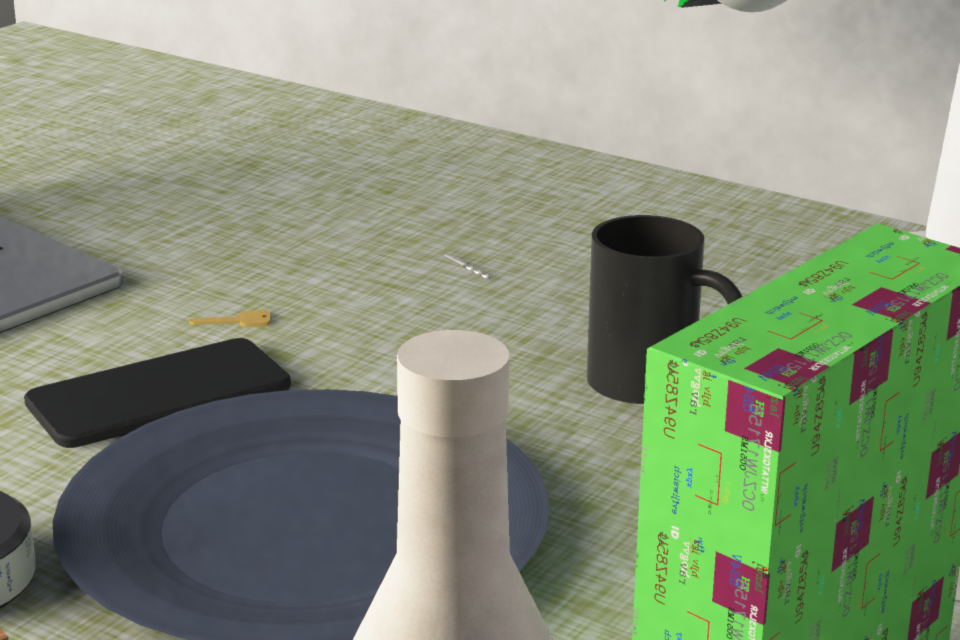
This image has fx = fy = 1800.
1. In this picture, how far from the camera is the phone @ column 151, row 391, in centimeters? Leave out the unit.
108.9
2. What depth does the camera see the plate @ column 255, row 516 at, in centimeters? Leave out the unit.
96.8
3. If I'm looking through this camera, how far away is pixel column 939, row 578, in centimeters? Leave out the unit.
79.4
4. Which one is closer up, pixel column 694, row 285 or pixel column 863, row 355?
pixel column 863, row 355
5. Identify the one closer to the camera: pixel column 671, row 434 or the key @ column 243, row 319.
pixel column 671, row 434
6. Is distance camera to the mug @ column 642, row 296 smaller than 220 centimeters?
yes
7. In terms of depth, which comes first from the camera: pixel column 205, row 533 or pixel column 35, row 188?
pixel column 205, row 533
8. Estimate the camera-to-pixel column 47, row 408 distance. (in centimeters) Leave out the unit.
106.9
